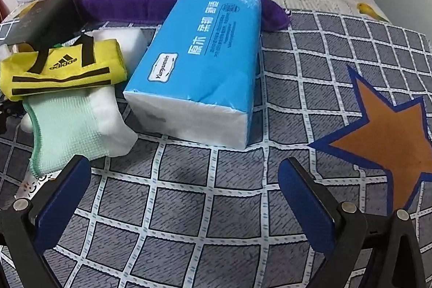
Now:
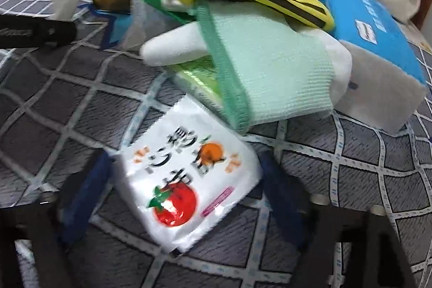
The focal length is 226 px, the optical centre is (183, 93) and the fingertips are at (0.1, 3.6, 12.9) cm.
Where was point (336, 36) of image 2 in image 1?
[127, 85]
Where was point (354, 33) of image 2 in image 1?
[145, 76]
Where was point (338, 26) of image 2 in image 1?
[136, 70]
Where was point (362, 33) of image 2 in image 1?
[154, 73]
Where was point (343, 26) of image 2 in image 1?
[140, 69]
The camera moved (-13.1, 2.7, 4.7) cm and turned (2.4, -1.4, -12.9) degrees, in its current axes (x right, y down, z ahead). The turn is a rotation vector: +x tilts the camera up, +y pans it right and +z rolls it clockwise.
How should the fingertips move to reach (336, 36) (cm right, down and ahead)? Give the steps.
Match in image 1: (127, 85)
Lens distortion: too large to triangulate
Estimated depth ≈ 11.6 cm
Right of the camera ≈ 9.7 cm
Down from the camera ≈ -3.6 cm
Offset = (right, down, depth) - fingertips = (9.7, -3.6, 11.6) - (0.1, 3.6, 12.9) = (9.6, -7.2, -1.3) cm
Between the fingers? no
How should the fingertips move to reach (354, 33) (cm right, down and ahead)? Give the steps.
Match in image 1: (145, 76)
Lens distortion: too large to triangulate
Estimated depth ≈ 11.1 cm
Right of the camera ≈ 11.1 cm
Down from the camera ≈ -3.9 cm
Offset = (right, down, depth) - fingertips = (11.1, -3.9, 11.1) - (0.1, 3.6, 12.9) = (11.0, -7.5, -1.8) cm
Between the fingers? no
